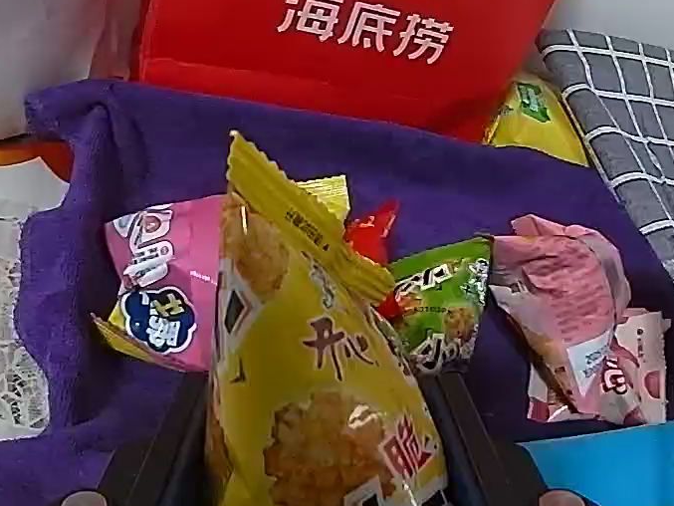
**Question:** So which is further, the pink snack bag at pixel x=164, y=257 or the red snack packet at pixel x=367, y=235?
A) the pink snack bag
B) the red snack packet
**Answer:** B

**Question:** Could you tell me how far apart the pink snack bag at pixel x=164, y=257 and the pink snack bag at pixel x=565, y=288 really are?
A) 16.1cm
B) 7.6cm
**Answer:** A

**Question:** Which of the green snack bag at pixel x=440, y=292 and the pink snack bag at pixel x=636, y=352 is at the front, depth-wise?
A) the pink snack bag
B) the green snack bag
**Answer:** B

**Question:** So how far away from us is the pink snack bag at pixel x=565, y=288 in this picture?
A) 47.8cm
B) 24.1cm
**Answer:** B

